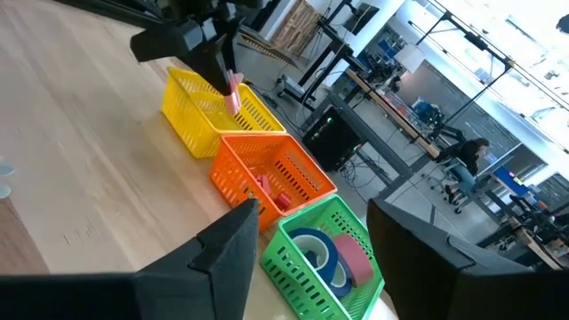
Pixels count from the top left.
Given the gripper's current pointing direction, how far ahead of the fingertips is the blue tape roll at 316,249? 15.8 centimetres.
wrist view, how much up or down to line the jaws with the blue tape roll at 316,249? 14.1 centimetres down.
The green basket at 306,276: still ahead of the fingertips after they advance 5 centimetres in the direction they face? Yes.
in gripper frame, up/down to the green basket at 306,276? 13.3 centimetres down.
